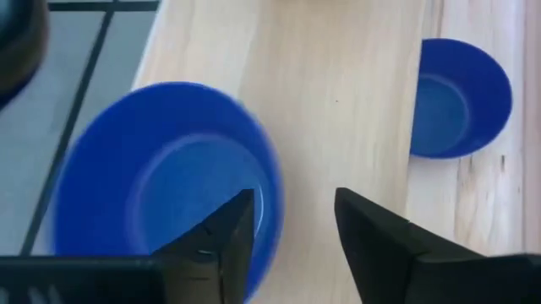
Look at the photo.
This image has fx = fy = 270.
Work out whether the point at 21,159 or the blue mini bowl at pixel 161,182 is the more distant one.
The point at 21,159 is deeper.
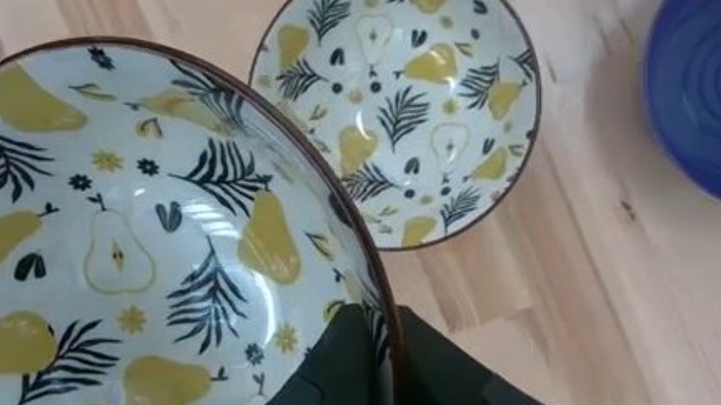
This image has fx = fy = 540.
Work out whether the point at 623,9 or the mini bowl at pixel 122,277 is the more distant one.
The point at 623,9 is deeper.
